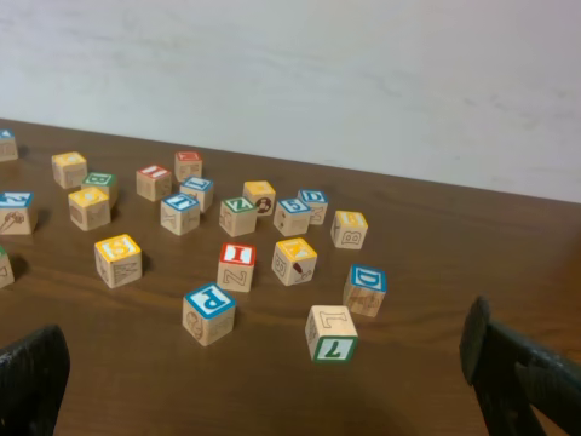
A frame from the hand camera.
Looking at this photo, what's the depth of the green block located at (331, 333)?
About 28.8 centimetres.
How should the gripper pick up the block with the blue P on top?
Close the fingers gently on two opposite side faces and lift it straight up.
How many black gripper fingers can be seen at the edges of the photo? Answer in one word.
Two
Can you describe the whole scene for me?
Many wooden alphabet blocks with coloured faces are scattered across a dark brown surface. Most of them sit towards the back and left, with a plain white background behind. Parts of a black gripper show at the lower edges of the view.
